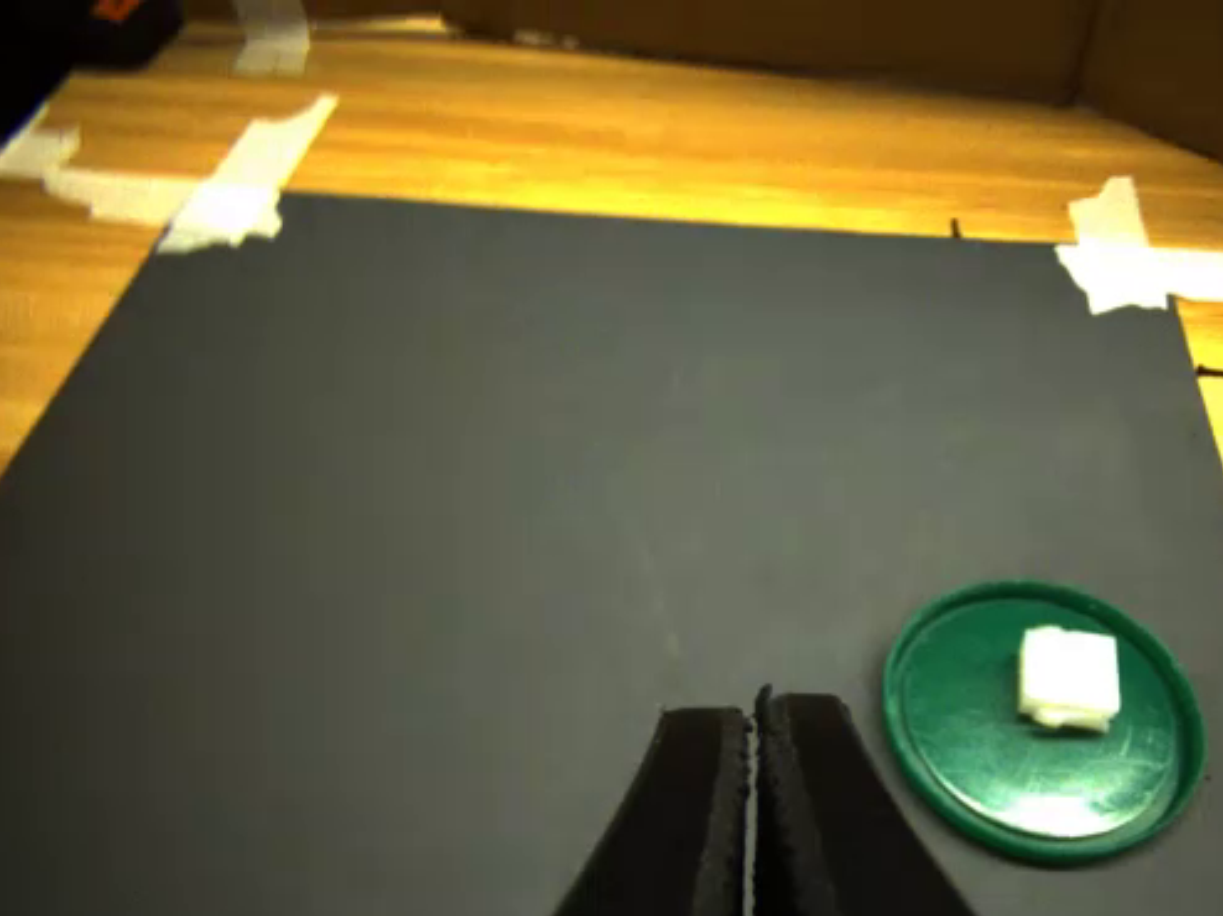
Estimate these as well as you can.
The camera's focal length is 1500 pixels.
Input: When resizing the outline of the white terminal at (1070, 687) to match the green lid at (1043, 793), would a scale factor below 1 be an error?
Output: yes
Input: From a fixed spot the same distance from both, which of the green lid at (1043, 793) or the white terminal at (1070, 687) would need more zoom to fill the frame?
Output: the white terminal
